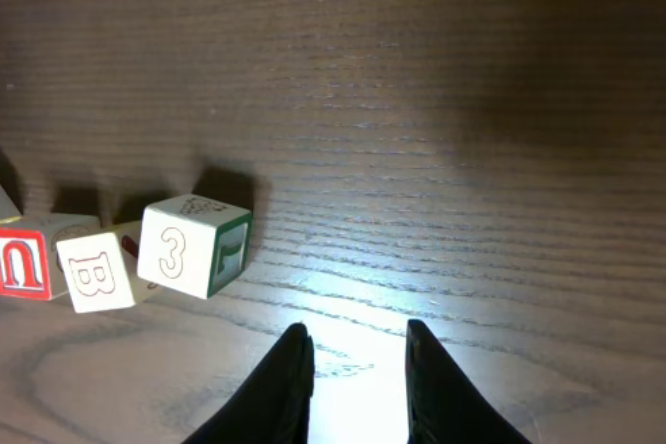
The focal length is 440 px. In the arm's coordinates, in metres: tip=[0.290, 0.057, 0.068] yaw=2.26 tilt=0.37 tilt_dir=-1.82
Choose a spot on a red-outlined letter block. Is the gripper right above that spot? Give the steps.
Red-outlined letter block: at (23, 260)
Where the gripper would land: (396, 261)
Error right in the image ≈ -0.150 m
Error up in the image ≈ -0.003 m
Image right, in the arm's axes = (cos(yaw), sin(yaw)) = (cos(2.26), sin(2.26)) = (-0.636, 0.772)
Image up, in the arm's axes = (-sin(yaw), cos(yaw)) = (-0.772, -0.636)
Move = error right · image right + error up · image up = -0.150 · (-0.636, 0.772) + (-0.003) · (-0.772, -0.636) = (0.098, -0.114) m
Goal = tip + move = (0.290, 0.057) + (0.098, -0.114) = (0.388, -0.057) m
Distance to move = √(0.098² + (-0.114)²) = 0.150 m
Lined up (within 0.02 m)? 0.150 ≥ 0.02, so no
